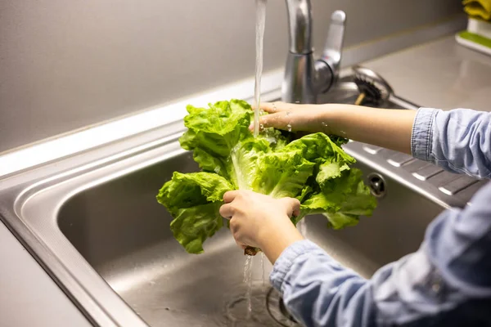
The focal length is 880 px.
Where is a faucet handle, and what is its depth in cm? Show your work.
Pixel: (331, 52)
Opposite edges: (322, 91), (340, 11)
Span in pixels = sqrt((340 - 322)^2 + (91 - 11)^2) = 82 px
Actual span: about 12.1 cm
Depth = focal length * actual span / span in pixels = 880 * 12.1 / 82 = 129.9 cm
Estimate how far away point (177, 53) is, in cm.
131.2
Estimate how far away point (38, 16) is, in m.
1.16
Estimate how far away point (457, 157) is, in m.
1.07
